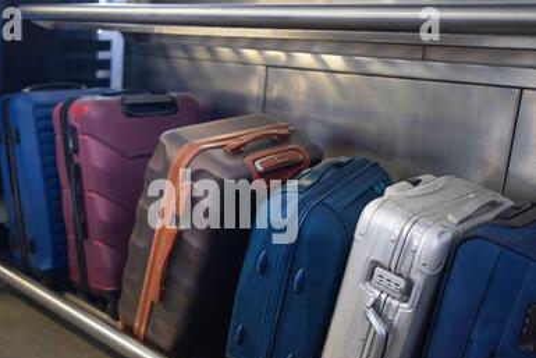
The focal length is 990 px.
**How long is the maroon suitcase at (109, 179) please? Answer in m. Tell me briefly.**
Approximately 0.56 m.

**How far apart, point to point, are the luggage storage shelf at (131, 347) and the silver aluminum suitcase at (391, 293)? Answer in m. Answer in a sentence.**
It comes to 0.74 m.

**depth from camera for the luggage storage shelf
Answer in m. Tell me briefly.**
2.48 m or so.

